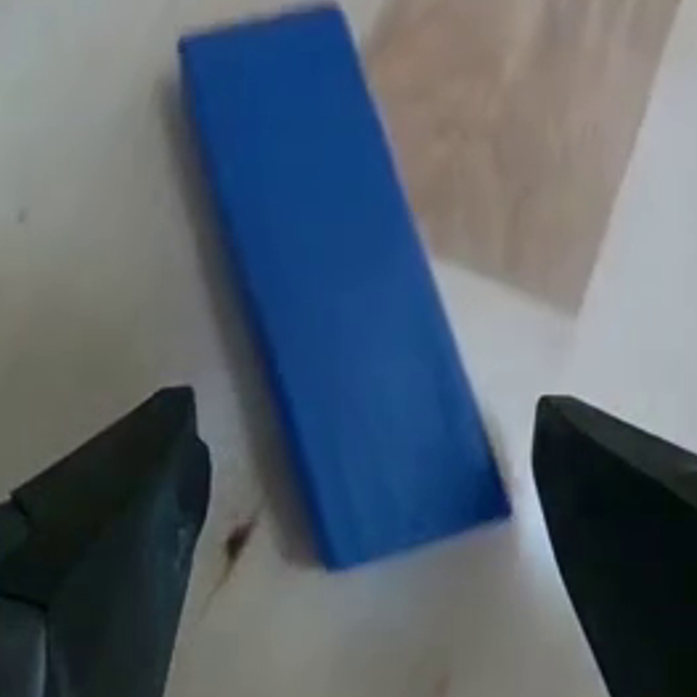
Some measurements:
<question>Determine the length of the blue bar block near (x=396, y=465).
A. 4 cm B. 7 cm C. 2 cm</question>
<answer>B. 7 cm</answer>
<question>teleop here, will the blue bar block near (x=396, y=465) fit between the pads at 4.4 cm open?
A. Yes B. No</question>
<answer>A. Yes</answer>
